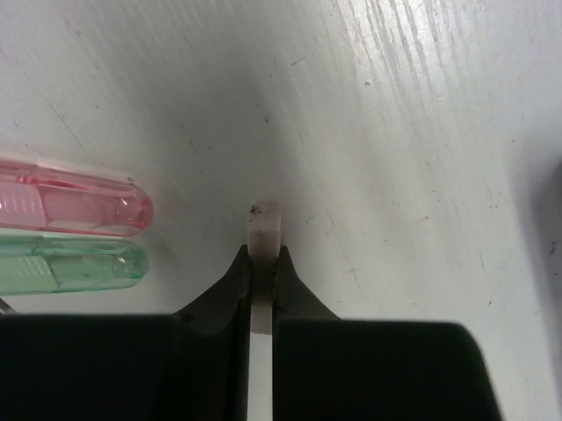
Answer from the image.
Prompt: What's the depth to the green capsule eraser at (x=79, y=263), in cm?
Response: 14.3 centimetres

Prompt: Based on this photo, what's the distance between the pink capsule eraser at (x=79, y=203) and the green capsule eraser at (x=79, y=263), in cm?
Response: 3.0 centimetres

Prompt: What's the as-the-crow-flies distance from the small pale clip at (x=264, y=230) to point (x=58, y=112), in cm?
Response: 8.5 centimetres

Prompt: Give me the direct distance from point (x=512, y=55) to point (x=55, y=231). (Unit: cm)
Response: 17.5 centimetres

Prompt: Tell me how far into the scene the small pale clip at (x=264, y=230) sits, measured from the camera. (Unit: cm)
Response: 12.7 centimetres

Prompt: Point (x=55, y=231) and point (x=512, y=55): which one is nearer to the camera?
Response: point (x=512, y=55)

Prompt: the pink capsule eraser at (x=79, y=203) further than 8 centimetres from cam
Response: yes

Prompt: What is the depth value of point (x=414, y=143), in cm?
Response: 12.3 centimetres

